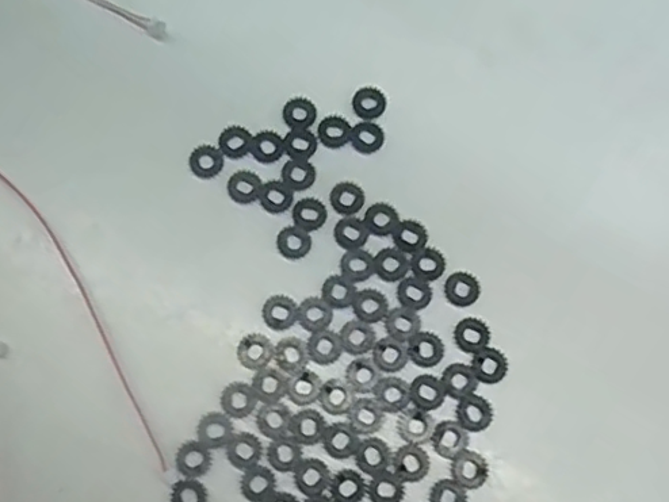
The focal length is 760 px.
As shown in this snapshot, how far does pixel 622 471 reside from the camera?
22.3cm

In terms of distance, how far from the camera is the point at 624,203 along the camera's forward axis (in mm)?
245

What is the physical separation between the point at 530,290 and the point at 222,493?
0.110 m

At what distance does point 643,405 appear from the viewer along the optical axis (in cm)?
22.8

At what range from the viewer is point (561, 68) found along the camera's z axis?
25.9 centimetres

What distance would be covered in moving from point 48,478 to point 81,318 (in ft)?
0.153

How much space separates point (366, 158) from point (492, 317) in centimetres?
6.3

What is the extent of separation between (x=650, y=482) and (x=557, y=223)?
81 millimetres

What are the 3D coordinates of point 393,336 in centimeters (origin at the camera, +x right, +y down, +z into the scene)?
(1.7, 2.6, 22.8)

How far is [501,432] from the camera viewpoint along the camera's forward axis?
0.223 meters

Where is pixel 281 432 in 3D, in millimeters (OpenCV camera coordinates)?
(-16, 53, 217)

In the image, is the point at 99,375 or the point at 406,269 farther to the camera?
the point at 406,269

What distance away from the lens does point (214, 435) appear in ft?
0.703

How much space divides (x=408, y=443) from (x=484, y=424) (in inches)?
0.91

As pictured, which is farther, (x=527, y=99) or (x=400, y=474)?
(x=527, y=99)

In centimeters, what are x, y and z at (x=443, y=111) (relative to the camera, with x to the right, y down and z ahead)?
(3.4, -4.4, 25.0)

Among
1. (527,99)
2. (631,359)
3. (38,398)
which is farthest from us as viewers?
(527,99)

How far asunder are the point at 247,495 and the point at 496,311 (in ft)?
0.303

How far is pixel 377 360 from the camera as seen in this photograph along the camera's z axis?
0.225 m

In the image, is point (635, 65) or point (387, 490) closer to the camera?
point (387, 490)

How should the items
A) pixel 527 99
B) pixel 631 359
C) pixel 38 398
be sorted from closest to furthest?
pixel 38 398 < pixel 631 359 < pixel 527 99

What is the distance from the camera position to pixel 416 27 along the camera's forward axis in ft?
0.856

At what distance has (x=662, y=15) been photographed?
26.6 centimetres
